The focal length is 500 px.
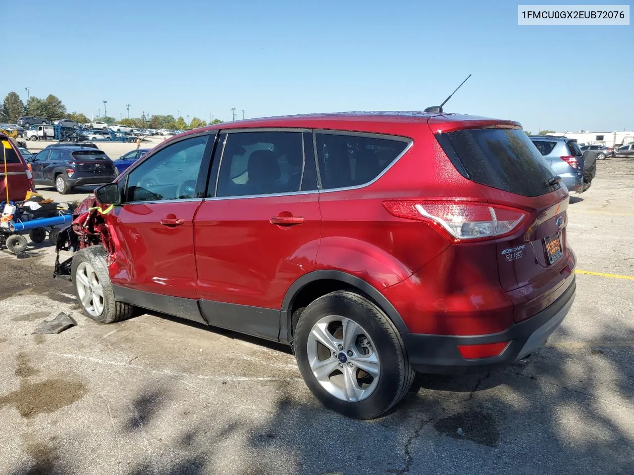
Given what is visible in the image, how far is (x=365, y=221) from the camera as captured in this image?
2.80m

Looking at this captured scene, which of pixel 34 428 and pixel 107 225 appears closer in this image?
pixel 34 428

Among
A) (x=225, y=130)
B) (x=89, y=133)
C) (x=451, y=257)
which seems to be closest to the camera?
(x=451, y=257)

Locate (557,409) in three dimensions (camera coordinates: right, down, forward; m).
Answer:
(1.53, 1.09, 3.17)

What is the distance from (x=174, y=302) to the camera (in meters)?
4.06

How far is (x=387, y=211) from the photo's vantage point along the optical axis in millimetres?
2742

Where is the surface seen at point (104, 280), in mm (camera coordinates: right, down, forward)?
(-2001, 409, 4715)

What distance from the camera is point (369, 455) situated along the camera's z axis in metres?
2.75

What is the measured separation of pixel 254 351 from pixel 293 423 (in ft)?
3.87

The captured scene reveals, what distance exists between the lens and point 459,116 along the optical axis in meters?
3.22

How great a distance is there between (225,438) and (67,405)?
122cm

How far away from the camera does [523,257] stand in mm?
2752

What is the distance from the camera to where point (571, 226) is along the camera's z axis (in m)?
9.80

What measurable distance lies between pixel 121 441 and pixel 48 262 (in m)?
5.56

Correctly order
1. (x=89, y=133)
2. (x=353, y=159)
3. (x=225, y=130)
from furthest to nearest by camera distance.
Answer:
1. (x=89, y=133)
2. (x=225, y=130)
3. (x=353, y=159)

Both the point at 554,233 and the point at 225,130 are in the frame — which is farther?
the point at 225,130

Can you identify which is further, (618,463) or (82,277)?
(82,277)

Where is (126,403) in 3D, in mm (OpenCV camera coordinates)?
(-1292, 1121, 3383)

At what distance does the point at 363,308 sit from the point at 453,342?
0.52 metres

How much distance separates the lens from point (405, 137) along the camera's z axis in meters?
2.84

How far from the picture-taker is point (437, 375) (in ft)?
12.2

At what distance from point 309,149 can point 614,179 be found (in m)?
23.2

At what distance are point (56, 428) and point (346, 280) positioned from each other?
2.04 metres
